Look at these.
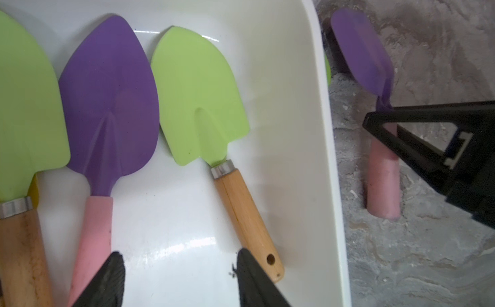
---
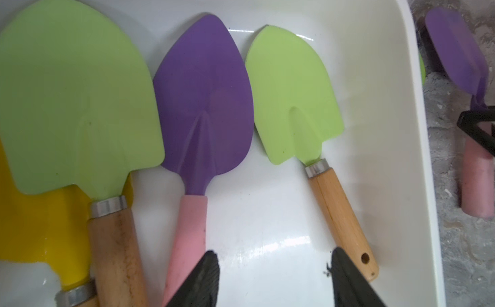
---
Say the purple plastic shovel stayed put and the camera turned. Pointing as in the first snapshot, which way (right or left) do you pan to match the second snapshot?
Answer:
left
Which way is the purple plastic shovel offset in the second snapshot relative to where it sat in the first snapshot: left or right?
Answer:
right
